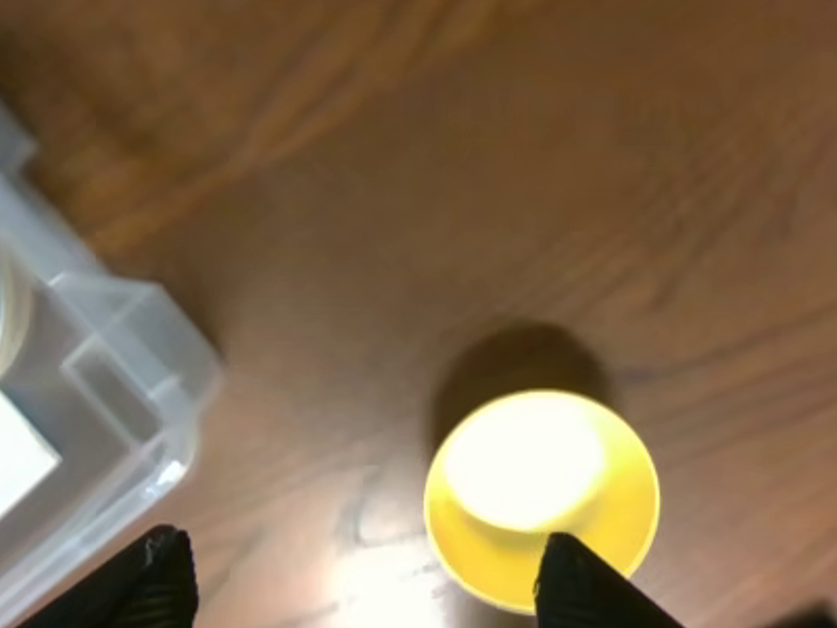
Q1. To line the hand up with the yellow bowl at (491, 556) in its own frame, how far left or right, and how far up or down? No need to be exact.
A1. Right 7 cm and down 20 cm.

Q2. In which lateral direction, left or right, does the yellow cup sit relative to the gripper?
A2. Right.

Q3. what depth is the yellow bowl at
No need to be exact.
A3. 38 cm.

